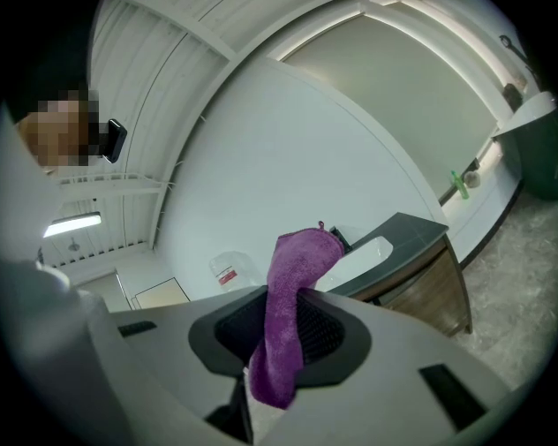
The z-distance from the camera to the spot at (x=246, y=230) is 126 centimeters.
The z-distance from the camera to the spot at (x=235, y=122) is 115 centimeters.
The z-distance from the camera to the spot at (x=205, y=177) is 143 centimeters.
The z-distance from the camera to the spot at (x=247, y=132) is 111 centimeters.
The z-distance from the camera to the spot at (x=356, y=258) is 76 centimeters.
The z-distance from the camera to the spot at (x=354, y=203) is 85 centimeters.
